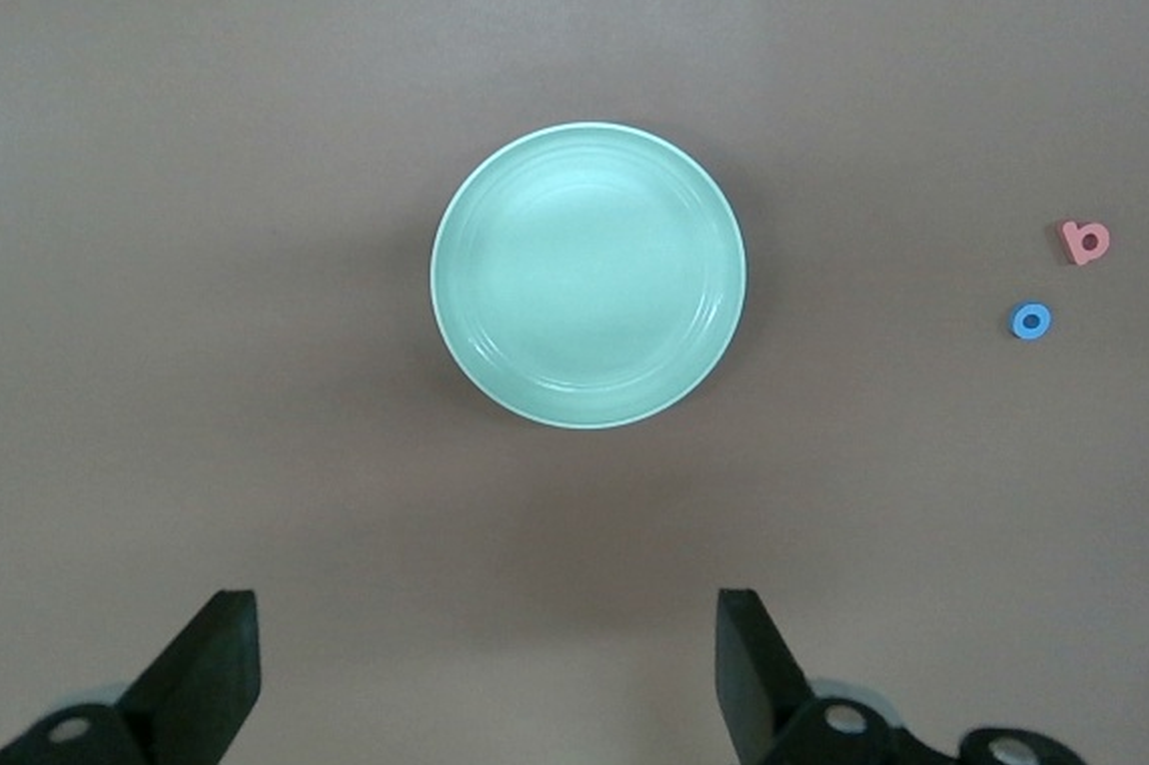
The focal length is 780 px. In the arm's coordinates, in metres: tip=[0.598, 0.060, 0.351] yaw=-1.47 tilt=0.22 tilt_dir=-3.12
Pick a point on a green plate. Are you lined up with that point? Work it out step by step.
Green plate: at (585, 275)
Spot straight below the gripper: (531, 242)
Gap right in the image ≈ 0.036 m
Gap up in the image ≈ -0.023 m
Image right, in the arm's axes = (cos(yaw), sin(yaw)) = (cos(-1.47), sin(-1.47)) = (0.101, -0.995)
Image up, in the arm's axes = (-sin(yaw), cos(yaw)) = (0.995, 0.101)
Move = gap right × image right + gap up × image up = 0.036 × (0.101, -0.995) + (-0.023) × (0.995, 0.101) = (-0.019, -0.038) m
Goal = tip + move = (0.598, 0.060) + (-0.019, -0.038) = (0.579, 0.022) m
Distance to move = √((-0.019)² + (-0.038)²) = 0.042 m
Lined up (within 0.02 m)? 0.042 ≥ 0.02, so no
